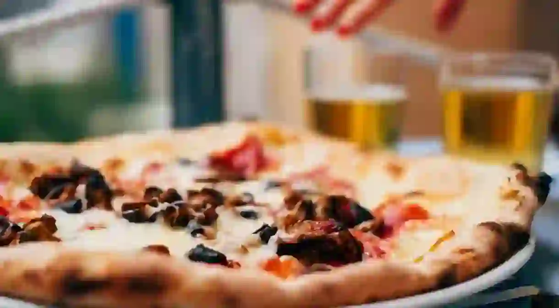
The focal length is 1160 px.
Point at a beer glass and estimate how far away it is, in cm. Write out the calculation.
Position in the image: (355, 92)
Endpoints: (315, 38), (394, 145)
Apparent size = √((394 - 315)² + (145 - 38)²) = 133 px
Physical size ≈ 10.6 cm
Distance from the camera = focal length · physical size / apparent size = 1160 · 10.6 / 133 = 92.5 cm
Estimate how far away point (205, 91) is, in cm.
92.1
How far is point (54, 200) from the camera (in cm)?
62.8
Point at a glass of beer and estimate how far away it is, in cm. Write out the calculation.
Position in the image: (498, 106)
Endpoints: (465, 55), (538, 170)
Apparent size = √((538 - 465)² + (170 - 55)²) = 136 px
Physical size ≈ 9.5 cm
Distance from the camera = focal length · physical size / apparent size = 1160 · 9.5 / 136 = 81.0 cm
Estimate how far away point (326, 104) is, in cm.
89.7
